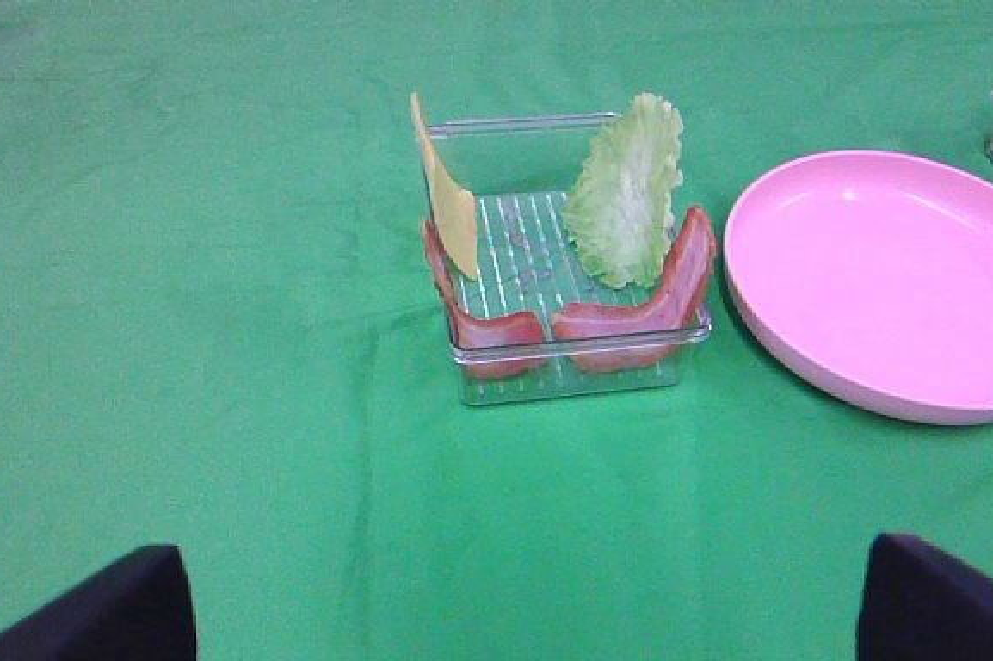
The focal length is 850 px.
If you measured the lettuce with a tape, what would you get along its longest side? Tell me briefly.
I'd say 0.110 m.
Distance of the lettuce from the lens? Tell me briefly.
It's roughly 0.493 m from the lens.
